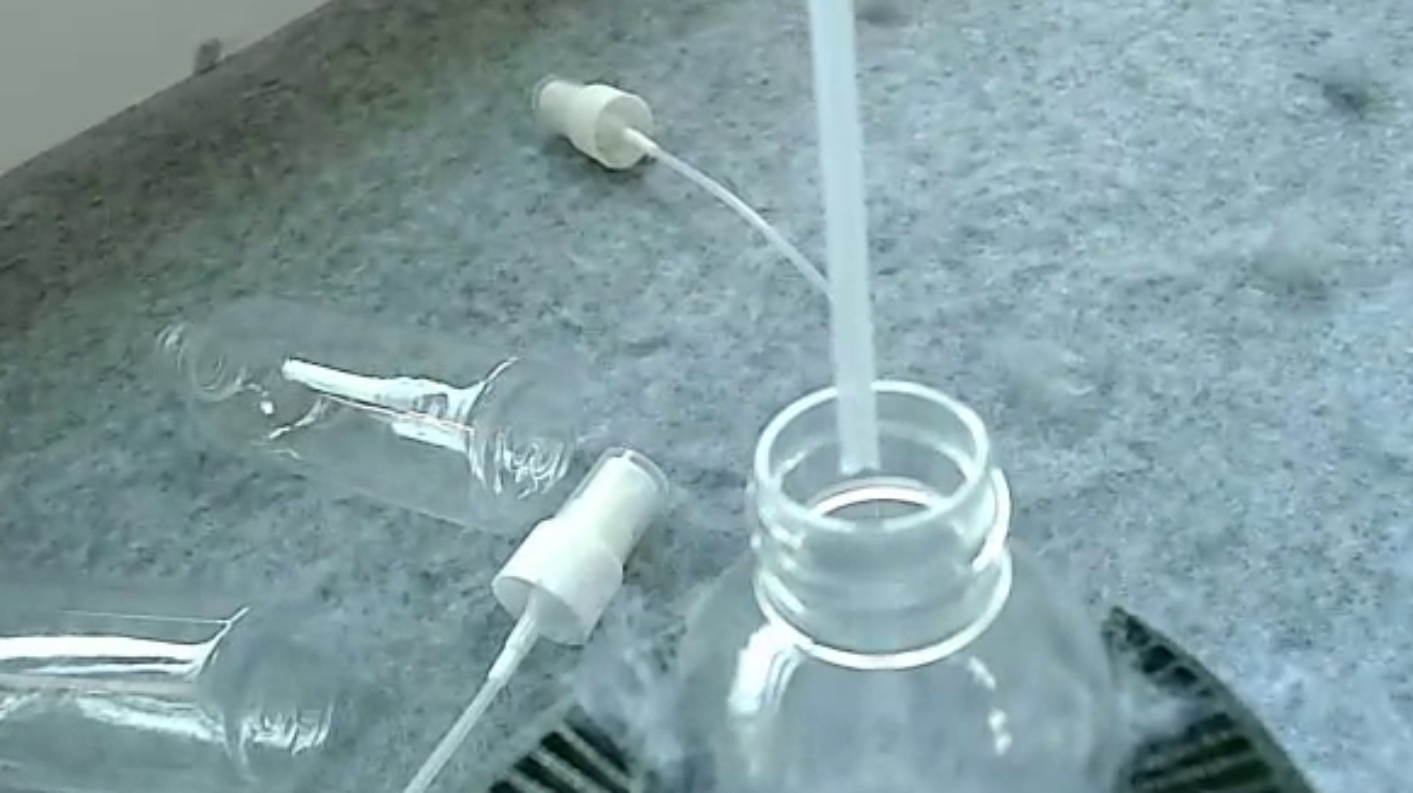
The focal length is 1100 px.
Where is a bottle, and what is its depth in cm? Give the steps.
Position in the image: (901, 709)
Endpoints: (684, 722), (1119, 722)
Apparent size = 1119 - 684 = 435 px
True size ~ 4.2 cm
Depth = focal length * true size / apparent size = 1100 * 4.2 / 435 = 10.6 cm
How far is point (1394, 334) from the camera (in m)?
0.255
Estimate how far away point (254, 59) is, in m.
0.414
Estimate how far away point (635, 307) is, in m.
0.297
